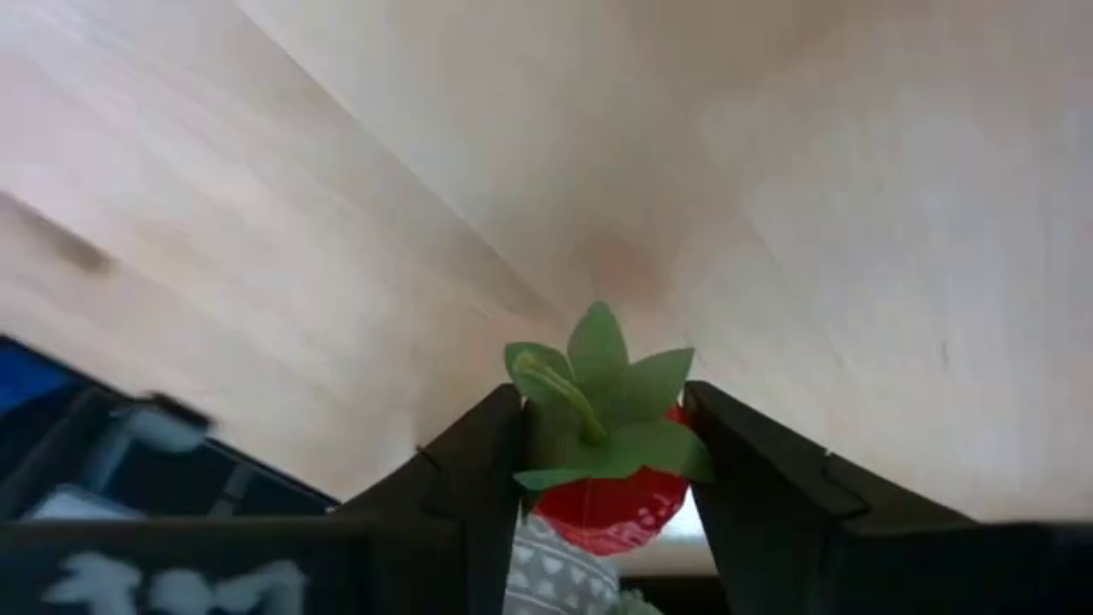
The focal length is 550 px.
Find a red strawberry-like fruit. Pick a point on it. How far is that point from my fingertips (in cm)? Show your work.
Where the fingertips would meet: at (602, 404), depth ~ 10.9 cm
Red strawberry-like fruit: at (608, 513), depth ~ 8.5 cm
Ahead = object depth - fingertip depth = 8.5 - 10.9 = -2.4 cm
Right of the fingertips ~ -0.1 cm
Down from the fingertips ~ 1.3 cm
Straight-line distance = sqrt(ahead**2 + right**2 + down**2) = sqrt((-2.4)**2 + (-0.1)**2 + 1.3**2) = 2.7 cm
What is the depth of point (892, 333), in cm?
11.6
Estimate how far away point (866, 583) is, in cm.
5.2
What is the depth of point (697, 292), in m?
0.116
